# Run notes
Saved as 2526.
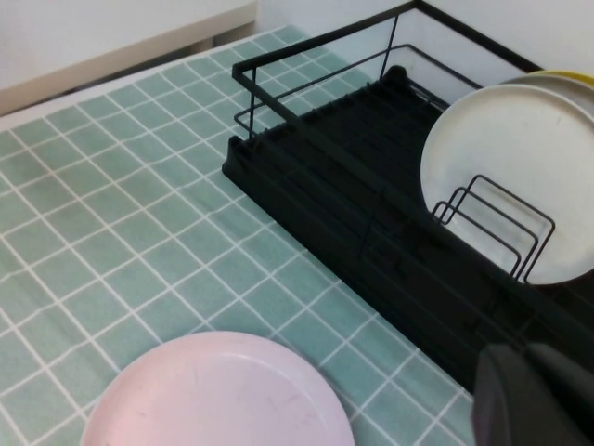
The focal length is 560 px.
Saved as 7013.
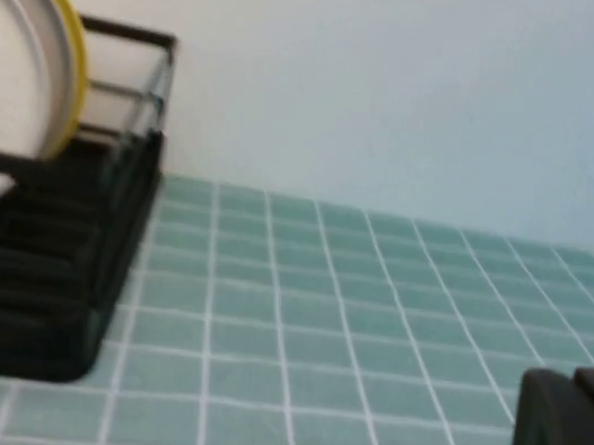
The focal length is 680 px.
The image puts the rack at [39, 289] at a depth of 15.6 inches.
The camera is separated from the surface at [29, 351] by 14.4 inches.
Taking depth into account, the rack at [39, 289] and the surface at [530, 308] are 15.8 inches apart.
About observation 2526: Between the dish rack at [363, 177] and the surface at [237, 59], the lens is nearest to the dish rack at [363, 177].
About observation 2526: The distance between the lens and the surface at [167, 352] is 18.2 inches.
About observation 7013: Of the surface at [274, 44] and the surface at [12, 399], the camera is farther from the surface at [274, 44].
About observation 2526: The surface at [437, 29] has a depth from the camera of 28.5 inches.
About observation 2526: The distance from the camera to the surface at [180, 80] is 29.8 inches.
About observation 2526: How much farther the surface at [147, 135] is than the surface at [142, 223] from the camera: 3.6 inches.
